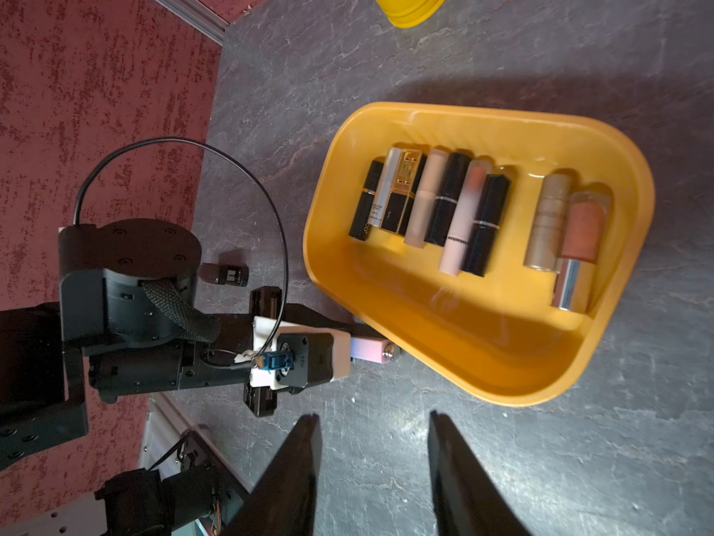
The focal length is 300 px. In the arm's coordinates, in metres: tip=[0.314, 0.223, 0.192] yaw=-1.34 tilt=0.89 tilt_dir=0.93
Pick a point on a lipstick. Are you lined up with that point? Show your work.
Lipstick: at (479, 168)
Spot straight below the gripper: (504, 371)
Offset right in the picture: about -0.012 m
Offset up in the picture: about 0.150 m
Picture right, in the arm's axes = (cos(yaw), sin(yaw)) = (cos(-1.34), sin(-1.34)) = (0.229, -0.973)
Picture up, in the arm's axes = (-sin(yaw), cos(yaw)) = (0.973, 0.229)
Move = offset right * picture right + offset up * picture up = -0.012 * (0.229, -0.973) + 0.150 * (0.973, 0.229) = (0.143, 0.046) m
New position = tip + move = (0.314, 0.223) + (0.143, 0.046) = (0.457, 0.269) m
Distance to move = sqrt(0.143^2 + 0.046^2) = 0.150 m
Lined up (within 0.02 m)? 0.150 >= 0.02, so no
